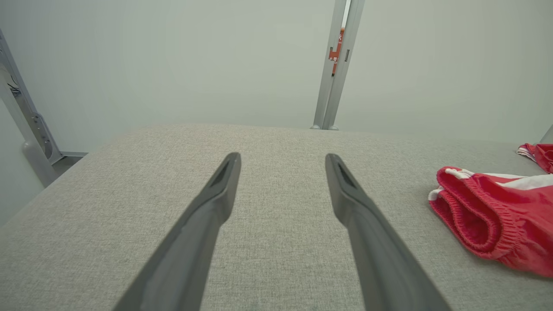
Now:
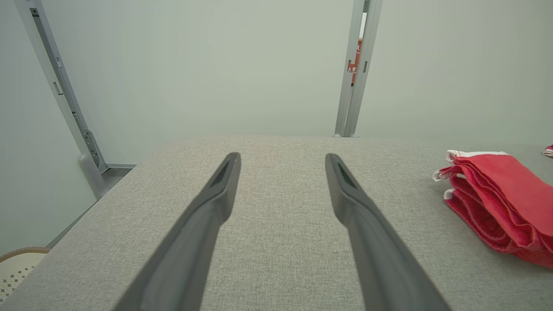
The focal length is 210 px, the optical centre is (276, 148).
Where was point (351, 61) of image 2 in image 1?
[332, 49]
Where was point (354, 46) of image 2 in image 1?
[335, 34]
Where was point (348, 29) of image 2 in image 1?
[330, 13]
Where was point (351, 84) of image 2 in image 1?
[332, 74]
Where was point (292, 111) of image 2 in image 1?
[269, 99]
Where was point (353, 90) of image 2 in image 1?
[334, 79]
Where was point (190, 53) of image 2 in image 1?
[155, 28]
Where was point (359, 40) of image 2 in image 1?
[342, 30]
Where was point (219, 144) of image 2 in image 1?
[182, 133]
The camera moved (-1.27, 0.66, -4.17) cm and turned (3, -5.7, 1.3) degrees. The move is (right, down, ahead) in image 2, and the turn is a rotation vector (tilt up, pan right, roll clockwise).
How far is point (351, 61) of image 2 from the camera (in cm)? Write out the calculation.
Same point in image 1: (332, 49)
Lens distortion: small
Without the rotation = (332, 49) rotated by (-3, 5.7, -1.3) degrees = (351, 58)
Disparity in y = 58 − 61 = -3 px, too small to triangulate
Depth by eye ≈ 67.3 cm
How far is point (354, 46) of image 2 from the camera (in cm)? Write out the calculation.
Same point in image 1: (335, 34)
Lens distortion: small
Without the rotation = (335, 34) rotated by (-3, 5.7, -1.3) degrees = (354, 43)
Disparity in y = 43 − 46 = -3 px, too small to triangulate
Depth by eye ≈ 65.1 cm
